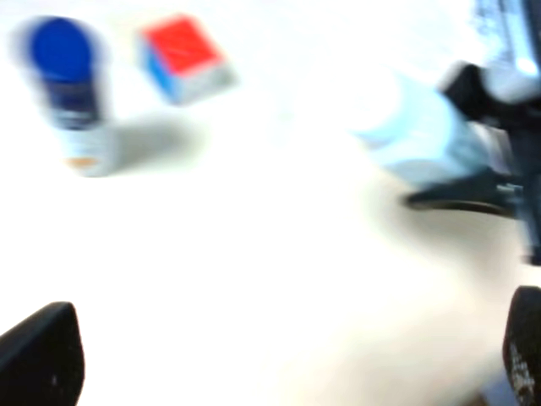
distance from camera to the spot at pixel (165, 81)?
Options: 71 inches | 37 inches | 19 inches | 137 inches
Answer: 19 inches
